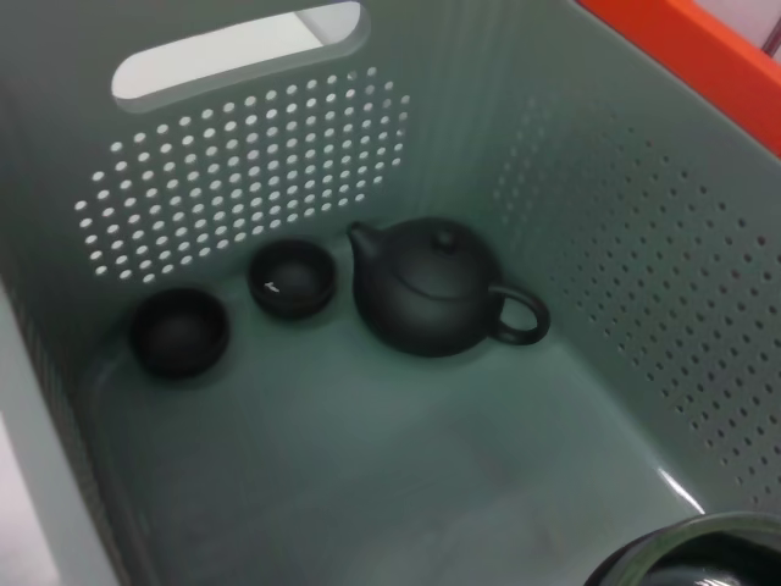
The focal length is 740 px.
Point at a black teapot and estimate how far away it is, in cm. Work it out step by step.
Position in the image: (438, 305)
Opposite edges: (443, 218), (455, 353)
Apparent span = sqrt((455 - 443)^2 + (353 - 218)^2) = 136 px
Physical span: about 6.9 cm
Distance from the camera = focal length * physical span / apparent span = 740 * 6.9 / 136 = 37.5 cm
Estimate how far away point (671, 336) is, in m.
0.34
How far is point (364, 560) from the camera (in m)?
0.32
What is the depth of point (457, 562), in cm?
32.6
